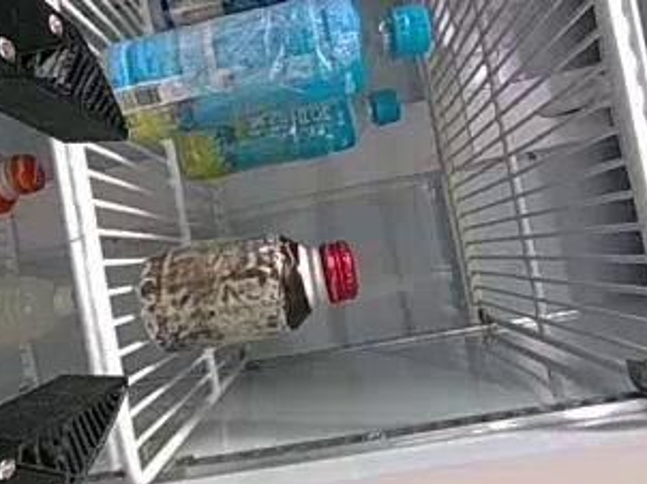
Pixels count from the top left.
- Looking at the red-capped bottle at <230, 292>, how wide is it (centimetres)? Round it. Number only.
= 6
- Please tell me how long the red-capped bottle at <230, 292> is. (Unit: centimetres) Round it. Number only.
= 13
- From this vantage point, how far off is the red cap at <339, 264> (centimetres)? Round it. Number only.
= 28
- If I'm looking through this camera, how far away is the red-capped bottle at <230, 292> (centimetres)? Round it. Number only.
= 27
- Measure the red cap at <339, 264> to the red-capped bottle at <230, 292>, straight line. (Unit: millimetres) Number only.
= 68
